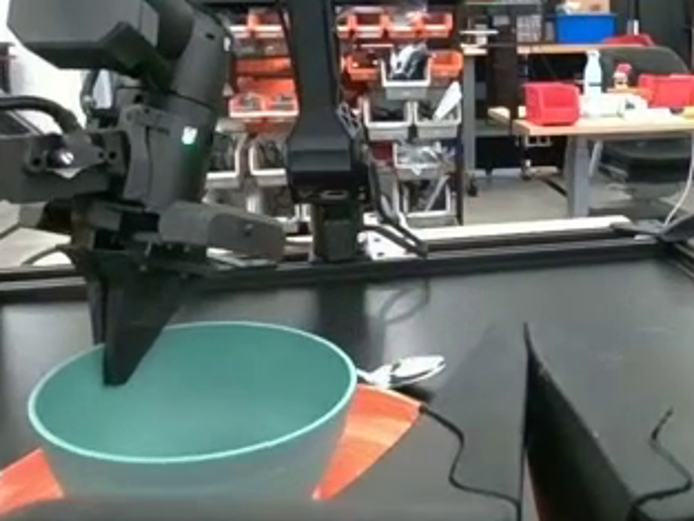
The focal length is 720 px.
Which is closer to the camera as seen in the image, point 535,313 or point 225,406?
point 225,406

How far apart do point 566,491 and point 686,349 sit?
508 mm

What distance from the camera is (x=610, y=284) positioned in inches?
25.96

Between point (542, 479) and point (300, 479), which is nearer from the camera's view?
point (542, 479)

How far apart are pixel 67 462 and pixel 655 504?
0.283 meters

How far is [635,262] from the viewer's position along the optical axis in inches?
27.76

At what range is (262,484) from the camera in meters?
0.292

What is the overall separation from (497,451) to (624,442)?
0.012 meters

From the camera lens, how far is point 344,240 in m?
0.730

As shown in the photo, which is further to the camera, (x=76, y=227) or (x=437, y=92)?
(x=437, y=92)

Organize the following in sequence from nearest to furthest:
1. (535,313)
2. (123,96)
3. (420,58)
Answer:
1. (123,96)
2. (535,313)
3. (420,58)

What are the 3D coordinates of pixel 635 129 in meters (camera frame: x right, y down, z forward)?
(0.895, -0.405, 2.130)

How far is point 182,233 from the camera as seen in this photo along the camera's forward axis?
1.144ft

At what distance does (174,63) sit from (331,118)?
0.309 meters

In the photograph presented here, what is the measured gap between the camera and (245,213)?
370 mm

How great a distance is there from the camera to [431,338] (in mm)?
585

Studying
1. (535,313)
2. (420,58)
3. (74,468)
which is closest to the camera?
(74,468)

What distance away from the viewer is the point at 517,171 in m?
3.714

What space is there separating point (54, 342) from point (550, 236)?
49.0 cm

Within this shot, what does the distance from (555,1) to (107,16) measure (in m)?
3.876

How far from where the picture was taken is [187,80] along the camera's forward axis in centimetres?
39.4

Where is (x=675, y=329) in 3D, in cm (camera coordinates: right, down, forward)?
(26.5, 5.6, 55.6)

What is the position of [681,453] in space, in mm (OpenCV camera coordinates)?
(30, 18, 63)
